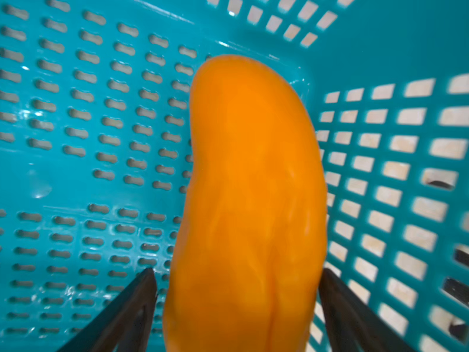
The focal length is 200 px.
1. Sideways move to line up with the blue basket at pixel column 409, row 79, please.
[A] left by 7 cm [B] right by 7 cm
B
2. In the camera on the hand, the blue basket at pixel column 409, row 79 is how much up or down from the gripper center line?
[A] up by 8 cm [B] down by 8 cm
A
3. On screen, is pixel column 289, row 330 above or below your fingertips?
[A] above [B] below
B
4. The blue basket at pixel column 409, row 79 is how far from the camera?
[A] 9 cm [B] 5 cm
A
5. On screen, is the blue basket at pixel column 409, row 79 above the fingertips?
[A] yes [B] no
A
